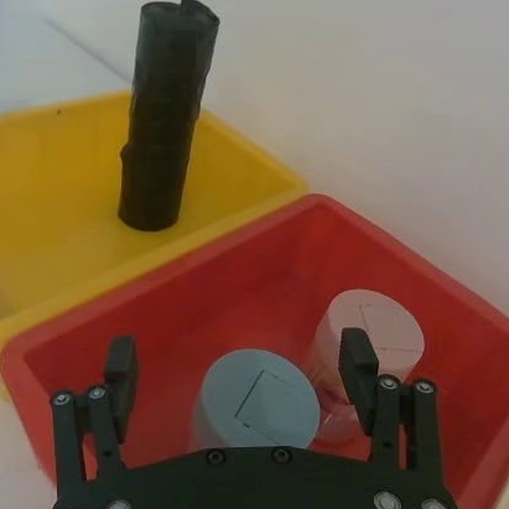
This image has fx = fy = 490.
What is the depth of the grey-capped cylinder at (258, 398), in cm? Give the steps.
True size ≈ 4.8 cm
Edge pixels: (198, 398), (317, 398)
Size in the image = 317 - 198 = 119 px
Depth = focal length · true size / size in the image = 490 · 4.8 / 119 = 19.8 cm
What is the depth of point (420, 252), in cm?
37.8
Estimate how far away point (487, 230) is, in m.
0.339
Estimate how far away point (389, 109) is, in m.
0.357
